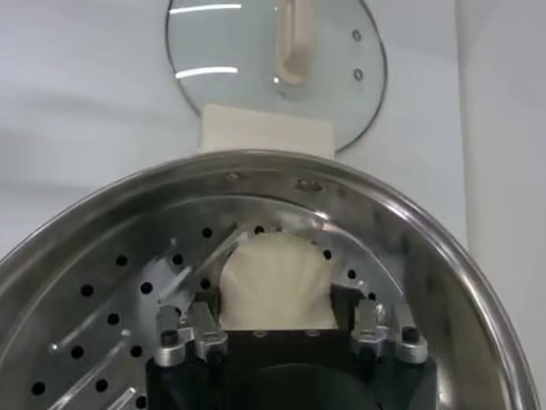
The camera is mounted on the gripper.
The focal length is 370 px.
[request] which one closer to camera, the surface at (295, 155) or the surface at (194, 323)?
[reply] When the surface at (295, 155) and the surface at (194, 323) are compared by distance to the camera, the closer is the surface at (194, 323).
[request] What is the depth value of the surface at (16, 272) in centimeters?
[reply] The surface at (16, 272) appears at a camera distance of 14.1cm.
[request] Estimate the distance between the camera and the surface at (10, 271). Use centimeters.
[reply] The surface at (10, 271) lies at roughly 13.9cm from the camera.
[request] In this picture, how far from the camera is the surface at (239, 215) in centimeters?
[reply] The camera's distance to the surface at (239, 215) comes out to 24.1cm.
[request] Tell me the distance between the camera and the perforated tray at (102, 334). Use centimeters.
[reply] The camera sees the perforated tray at (102, 334) at a depth of 20.5cm.
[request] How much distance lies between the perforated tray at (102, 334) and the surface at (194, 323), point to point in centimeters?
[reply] distance from the perforated tray at (102, 334) to the surface at (194, 323) is roughly 8.1cm
